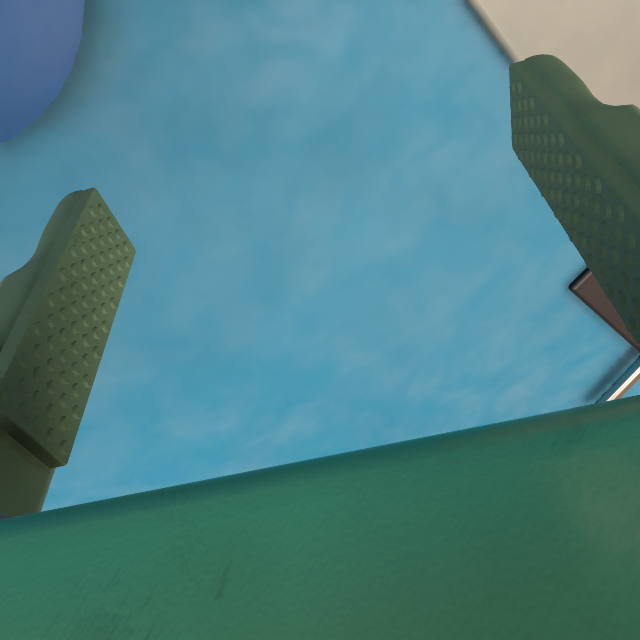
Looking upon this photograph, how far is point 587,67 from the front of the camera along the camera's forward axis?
0.26m

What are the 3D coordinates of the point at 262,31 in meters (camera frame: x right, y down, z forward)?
(-0.021, -0.104, 0.198)

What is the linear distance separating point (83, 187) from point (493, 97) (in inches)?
7.22

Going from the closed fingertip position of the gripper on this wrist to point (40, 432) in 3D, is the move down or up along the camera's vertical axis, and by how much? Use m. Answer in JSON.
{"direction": "down", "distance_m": 0.060}

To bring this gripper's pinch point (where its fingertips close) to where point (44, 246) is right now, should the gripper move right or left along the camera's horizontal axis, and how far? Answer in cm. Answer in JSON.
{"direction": "left", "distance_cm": 5.8}

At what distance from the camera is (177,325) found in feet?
0.87

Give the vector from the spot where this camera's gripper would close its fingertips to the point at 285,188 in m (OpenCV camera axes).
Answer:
(-0.011, -0.019, 0.100)

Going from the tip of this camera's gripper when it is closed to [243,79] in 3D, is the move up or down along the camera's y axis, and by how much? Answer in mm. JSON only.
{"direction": "up", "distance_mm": 51}

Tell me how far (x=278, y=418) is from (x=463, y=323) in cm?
13.2

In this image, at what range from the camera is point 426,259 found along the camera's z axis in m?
0.30

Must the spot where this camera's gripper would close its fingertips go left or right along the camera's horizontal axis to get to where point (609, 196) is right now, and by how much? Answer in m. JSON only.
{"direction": "right", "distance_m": 0.051}

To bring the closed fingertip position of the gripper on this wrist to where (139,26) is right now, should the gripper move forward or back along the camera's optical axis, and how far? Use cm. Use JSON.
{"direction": "forward", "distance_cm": 4.1}

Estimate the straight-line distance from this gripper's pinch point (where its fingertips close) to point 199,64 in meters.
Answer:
0.09

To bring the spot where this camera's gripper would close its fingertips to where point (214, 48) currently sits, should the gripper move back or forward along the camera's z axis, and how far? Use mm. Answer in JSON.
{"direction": "forward", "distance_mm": 54}

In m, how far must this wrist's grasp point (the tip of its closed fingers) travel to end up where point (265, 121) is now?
0.09

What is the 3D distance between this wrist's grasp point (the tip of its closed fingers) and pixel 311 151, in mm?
100

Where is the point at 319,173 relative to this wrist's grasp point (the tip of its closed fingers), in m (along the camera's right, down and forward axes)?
(0.004, -0.026, 0.102)

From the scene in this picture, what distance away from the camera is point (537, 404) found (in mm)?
463

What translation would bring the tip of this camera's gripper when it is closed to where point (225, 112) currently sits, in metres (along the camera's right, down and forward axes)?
(-0.032, -0.041, 0.070)
